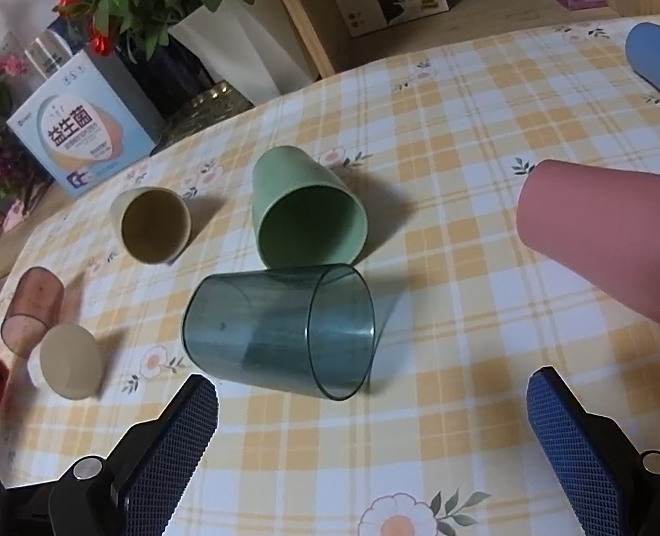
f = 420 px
Q: In this picture, how far from the camera is the spot at pixel [320, 241]? (in m)
A: 0.306 m
Q: Which one is more distant from the lens: the spot at pixel [30, 320] or the spot at pixel [385, 459]?
A: the spot at pixel [30, 320]
Q: When you look at this picture and think about how far things are from the camera, which would you say is nearer, the spot at pixel [122, 394] or the spot at pixel [211, 152]?
A: the spot at pixel [122, 394]
Q: I'm trying to figure out how much farther back the spot at pixel [279, 11] is than the spot at pixel [257, 178]. Any idea? (in m)
A: 0.151 m
Q: distance from the spot at pixel [320, 241] to the spot at pixel [30, 320]? (in m)
A: 0.330 m
